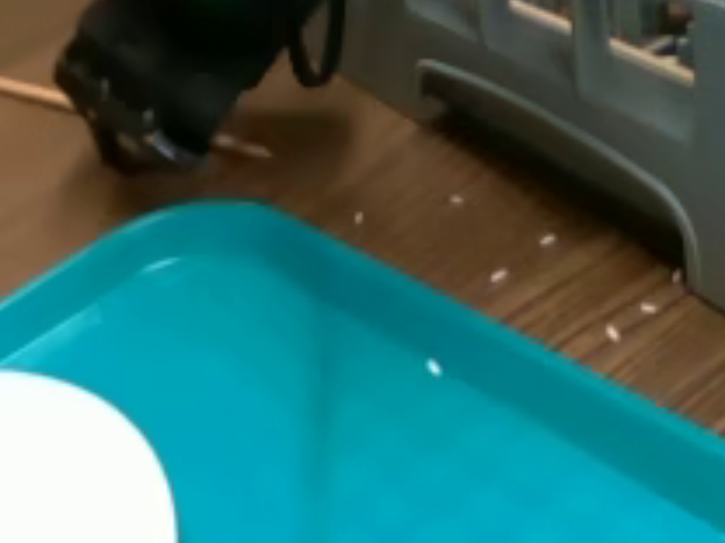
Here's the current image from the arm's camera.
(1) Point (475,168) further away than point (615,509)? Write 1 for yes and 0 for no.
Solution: 1
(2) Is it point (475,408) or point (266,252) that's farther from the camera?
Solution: point (266,252)
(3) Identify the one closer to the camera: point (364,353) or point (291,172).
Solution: point (364,353)
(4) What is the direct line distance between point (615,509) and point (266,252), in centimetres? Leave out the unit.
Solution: 16.6
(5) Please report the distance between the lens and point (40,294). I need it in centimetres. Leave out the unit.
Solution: 41.4
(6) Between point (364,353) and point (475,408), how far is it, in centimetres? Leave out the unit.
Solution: 4.5
